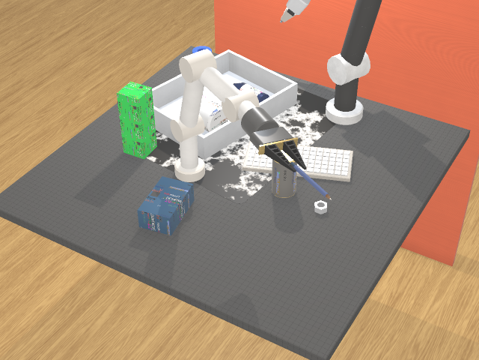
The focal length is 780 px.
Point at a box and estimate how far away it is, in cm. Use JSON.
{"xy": [165, 205], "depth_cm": 197.7}
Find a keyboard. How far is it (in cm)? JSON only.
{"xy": [313, 159], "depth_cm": 219.5}
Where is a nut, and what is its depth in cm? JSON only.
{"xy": [321, 205], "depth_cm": 205.5}
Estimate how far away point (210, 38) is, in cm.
425.0
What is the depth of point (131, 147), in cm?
222.0
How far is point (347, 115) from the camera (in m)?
2.331
